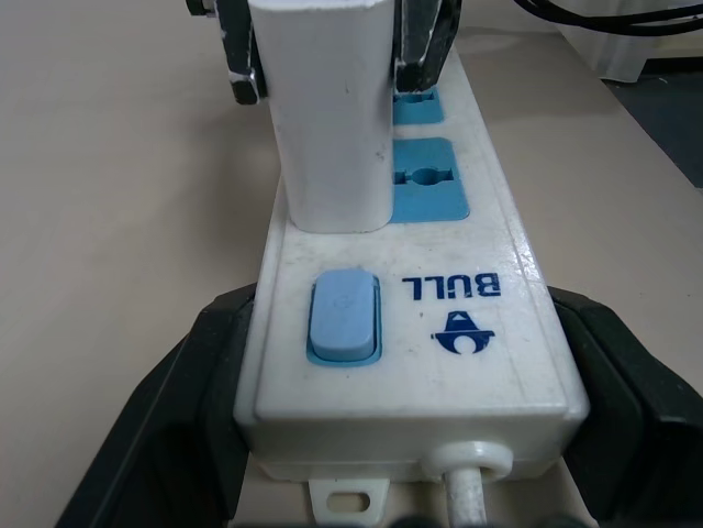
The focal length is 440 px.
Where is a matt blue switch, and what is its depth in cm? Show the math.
Pixel: (344, 318)
Opposite edges: (310, 316), (378, 316)
Apparent span = 378 − 310 = 68 px
Physical span ≈ 1.2 cm
Distance = focal length × physical span / apparent span = 440 × 1.2 / 68 = 7.8 cm
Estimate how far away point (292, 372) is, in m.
0.071
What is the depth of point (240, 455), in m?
0.073
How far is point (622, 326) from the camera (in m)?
0.073
